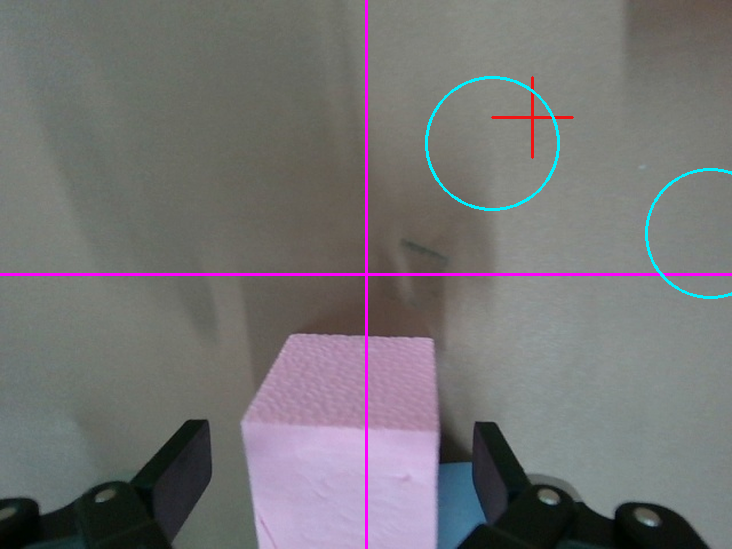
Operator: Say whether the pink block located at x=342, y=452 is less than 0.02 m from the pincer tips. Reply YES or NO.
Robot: NO
